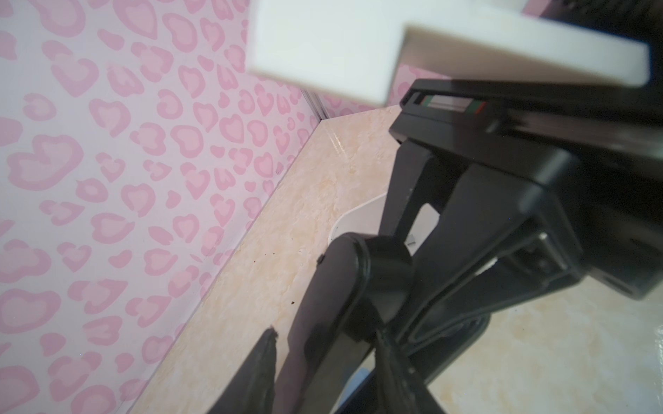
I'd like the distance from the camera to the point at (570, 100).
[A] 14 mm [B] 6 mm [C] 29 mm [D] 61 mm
D
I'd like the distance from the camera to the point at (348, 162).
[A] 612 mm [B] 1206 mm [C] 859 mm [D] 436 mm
A
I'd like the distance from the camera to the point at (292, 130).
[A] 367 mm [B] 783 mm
B
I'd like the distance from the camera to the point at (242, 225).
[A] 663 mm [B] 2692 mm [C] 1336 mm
A
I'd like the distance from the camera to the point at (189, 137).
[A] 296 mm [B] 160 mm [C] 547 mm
C
